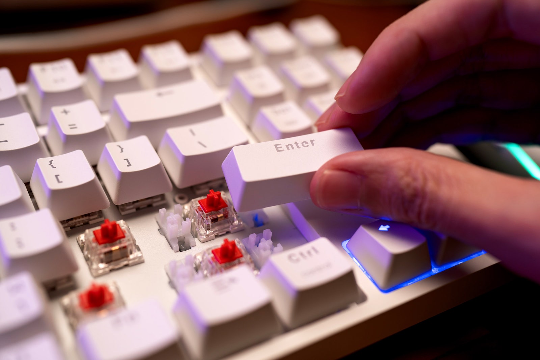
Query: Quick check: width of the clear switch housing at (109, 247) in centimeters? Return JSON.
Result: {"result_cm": 1.5}
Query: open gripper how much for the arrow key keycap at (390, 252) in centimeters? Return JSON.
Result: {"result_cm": 1.7}
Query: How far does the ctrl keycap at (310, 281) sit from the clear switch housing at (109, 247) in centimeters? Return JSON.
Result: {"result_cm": 5.2}
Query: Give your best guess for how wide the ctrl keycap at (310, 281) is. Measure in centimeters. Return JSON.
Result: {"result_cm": 2.1}
